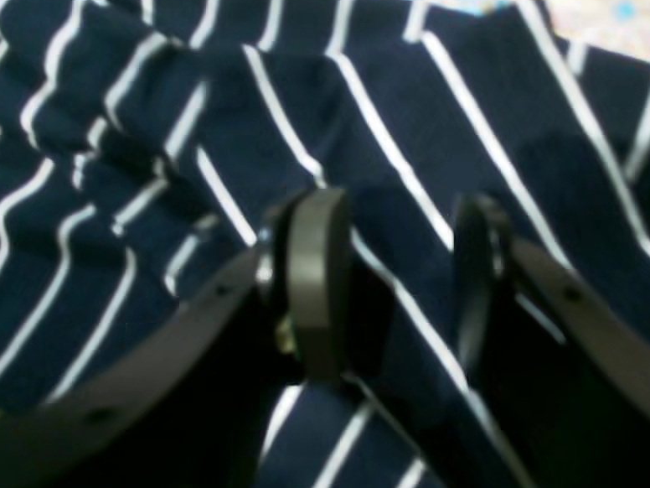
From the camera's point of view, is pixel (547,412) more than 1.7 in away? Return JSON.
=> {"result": true}
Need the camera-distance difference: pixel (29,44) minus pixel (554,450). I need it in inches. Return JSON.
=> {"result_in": 4.4}
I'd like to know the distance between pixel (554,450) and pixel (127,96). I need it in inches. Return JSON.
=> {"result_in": 6.7}
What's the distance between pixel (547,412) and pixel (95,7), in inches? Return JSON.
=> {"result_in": 7.7}
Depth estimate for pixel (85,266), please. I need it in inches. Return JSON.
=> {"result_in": 6.9}
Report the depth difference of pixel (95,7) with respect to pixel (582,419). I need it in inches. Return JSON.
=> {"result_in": 4.6}
